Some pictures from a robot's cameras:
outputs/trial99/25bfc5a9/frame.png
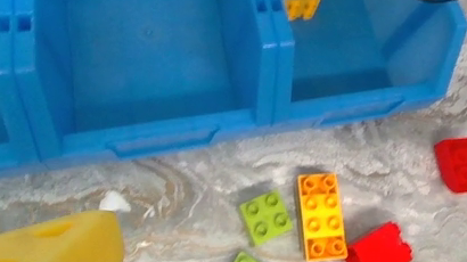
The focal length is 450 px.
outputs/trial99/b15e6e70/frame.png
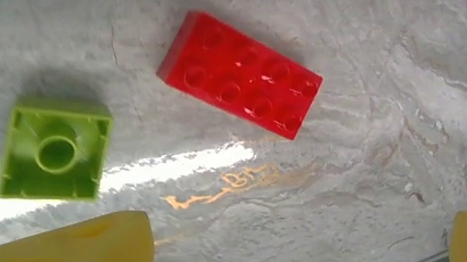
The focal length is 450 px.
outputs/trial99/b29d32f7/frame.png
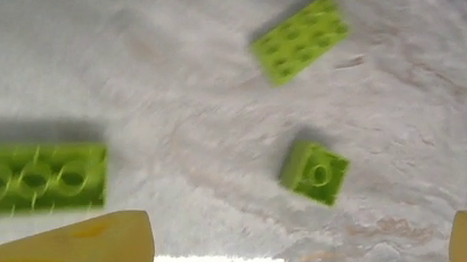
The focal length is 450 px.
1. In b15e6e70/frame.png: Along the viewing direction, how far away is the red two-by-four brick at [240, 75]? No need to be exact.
Approximately 0.18 m.
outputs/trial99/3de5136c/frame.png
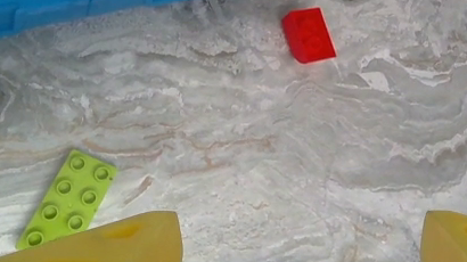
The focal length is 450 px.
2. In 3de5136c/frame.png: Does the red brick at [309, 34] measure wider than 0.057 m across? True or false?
false
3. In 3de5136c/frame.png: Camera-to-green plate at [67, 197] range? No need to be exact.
Maybe 0.27 m.
